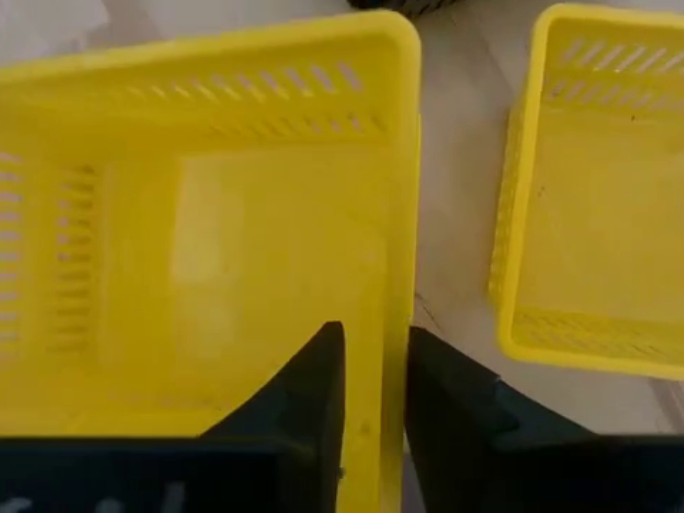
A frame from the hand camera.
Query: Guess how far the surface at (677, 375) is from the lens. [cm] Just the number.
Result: 15.0
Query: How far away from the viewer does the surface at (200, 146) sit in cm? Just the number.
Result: 18.2
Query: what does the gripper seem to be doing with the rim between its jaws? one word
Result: Grasping
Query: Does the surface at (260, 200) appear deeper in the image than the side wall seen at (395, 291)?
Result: Yes.
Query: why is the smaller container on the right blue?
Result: It isn't blue, it's yellow.
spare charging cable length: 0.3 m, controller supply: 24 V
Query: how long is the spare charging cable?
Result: The spare charging cable is 0.3 m long.
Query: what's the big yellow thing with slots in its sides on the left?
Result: It's a plastic basket.
